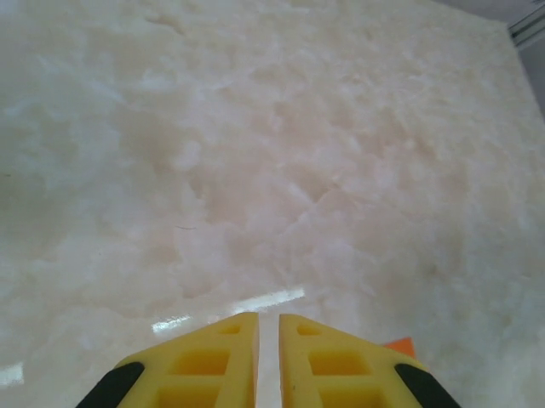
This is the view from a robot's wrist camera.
**Question:** depth of the point at 203,292
No need to be exact. Write numbers in words.
**Answer:** two hundred seven millimetres

**Question:** depth of the point at 183,310
No need to be exact. Write numbers in words.
**Answer:** one hundred ninety-eight millimetres

**Question:** depth of the point at 419,246
No need to be exact. Write numbers in words.
**Answer:** three hundred eleven millimetres

**Question:** depth of the point at 493,104
No need to be exact. Write numbers in words.
**Answer:** four hundred sixty-four millimetres

**Question:** depth of the point at 481,270
No need to be exact. Write numbers in words.
**Answer:** three hundred forty-eight millimetres

**Question:** depth of the point at 203,371
No need to be exact. Write numbers in words.
**Answer:** seventy-four millimetres

**Question:** Give me the range from the camera to the point at 421,341. No need to be exact. Write numbers in words.
**Answer:** two hundred eighty-two millimetres

**Question:** Say how far the point at 419,246 is from the point at 203,371. No need to be exact. Write numbers in words.
**Answer:** two hundred eighty-five millimetres

